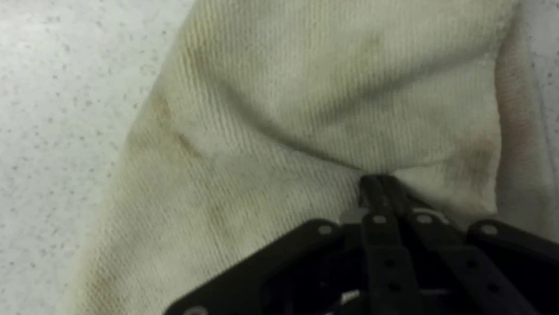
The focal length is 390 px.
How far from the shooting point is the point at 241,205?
16.3 centimetres

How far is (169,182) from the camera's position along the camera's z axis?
0.165 metres

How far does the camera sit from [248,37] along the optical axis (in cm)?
15.3

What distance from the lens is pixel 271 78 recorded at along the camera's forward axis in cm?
15.5

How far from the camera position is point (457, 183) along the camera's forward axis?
0.489 ft

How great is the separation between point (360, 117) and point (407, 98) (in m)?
0.019

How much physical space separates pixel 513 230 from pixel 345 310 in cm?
6.2

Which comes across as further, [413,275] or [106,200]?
[106,200]

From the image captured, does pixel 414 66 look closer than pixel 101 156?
Yes

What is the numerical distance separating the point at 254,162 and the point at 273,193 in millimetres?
15

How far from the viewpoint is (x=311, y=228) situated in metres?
0.120

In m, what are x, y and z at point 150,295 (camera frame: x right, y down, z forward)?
(-0.054, 0.058, 0.170)

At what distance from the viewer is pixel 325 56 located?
150 millimetres

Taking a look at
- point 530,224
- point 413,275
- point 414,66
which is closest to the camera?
point 413,275

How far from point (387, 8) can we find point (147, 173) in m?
0.116

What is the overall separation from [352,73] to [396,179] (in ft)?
0.154

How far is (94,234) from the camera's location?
16.9 centimetres

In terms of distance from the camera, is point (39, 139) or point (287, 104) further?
point (39, 139)

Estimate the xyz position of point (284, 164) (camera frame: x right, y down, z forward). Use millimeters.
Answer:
(2, 3, 157)

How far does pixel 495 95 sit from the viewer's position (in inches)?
5.86

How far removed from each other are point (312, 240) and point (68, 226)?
0.425ft

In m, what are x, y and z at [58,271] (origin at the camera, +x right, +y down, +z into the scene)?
(-0.104, 0.054, 0.194)

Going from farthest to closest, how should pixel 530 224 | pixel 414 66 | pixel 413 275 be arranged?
pixel 530 224, pixel 414 66, pixel 413 275
